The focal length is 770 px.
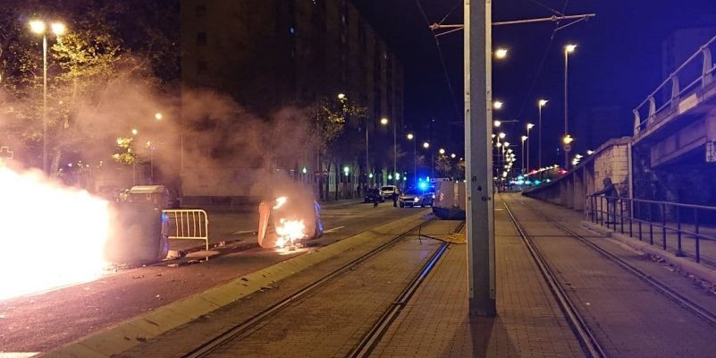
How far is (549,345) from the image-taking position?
28.1ft

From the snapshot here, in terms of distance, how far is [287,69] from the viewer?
51765 mm

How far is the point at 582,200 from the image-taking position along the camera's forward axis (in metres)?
47.4

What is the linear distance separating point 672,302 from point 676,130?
1502 cm

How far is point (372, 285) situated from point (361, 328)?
162 inches

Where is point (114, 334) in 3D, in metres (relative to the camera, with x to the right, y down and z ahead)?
(-2.72, 1.74, 8.39)

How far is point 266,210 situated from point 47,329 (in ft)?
42.2

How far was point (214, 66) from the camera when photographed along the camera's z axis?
191ft

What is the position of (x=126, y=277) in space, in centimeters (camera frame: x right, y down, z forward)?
(-467, 199, 1511)

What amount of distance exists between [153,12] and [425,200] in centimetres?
3243

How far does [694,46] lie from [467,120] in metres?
74.2

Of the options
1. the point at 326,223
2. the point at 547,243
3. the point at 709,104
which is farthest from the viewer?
the point at 326,223

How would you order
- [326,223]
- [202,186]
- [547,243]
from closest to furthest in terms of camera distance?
1. [547,243]
2. [326,223]
3. [202,186]

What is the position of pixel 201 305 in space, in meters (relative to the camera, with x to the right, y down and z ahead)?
(-2.22, 1.79, 10.70)

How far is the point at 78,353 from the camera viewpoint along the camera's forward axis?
7.57 meters

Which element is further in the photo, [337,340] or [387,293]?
[387,293]

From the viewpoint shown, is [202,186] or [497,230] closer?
[497,230]

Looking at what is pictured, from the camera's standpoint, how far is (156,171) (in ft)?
201

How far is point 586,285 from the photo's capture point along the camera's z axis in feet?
44.3

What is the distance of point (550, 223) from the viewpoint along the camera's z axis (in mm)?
34289

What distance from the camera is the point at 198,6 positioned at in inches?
2484

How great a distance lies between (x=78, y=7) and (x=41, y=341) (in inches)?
891
